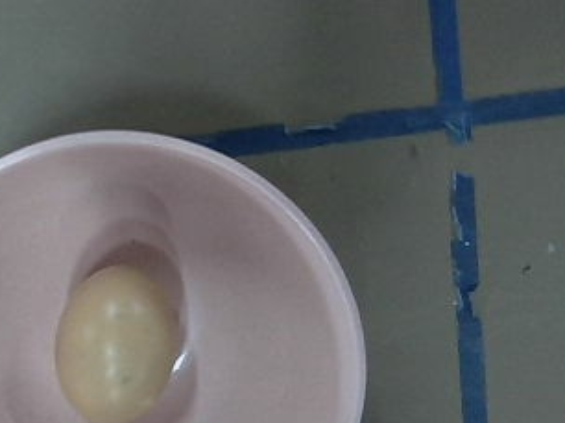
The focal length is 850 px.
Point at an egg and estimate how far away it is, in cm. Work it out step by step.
Position in the image: (119, 338)
Opposite edges: (87, 417), (145, 273)
Size in the image = sqrt((145 - 87)**2 + (417 - 273)**2) = 155 px
Real size ~ 5.5 cm
Distance = focal length * real size / size in the image = 850 * 5.5 / 155 = 30.2 cm
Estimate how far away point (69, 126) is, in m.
0.314
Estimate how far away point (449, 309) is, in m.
0.329
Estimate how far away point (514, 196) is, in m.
0.321
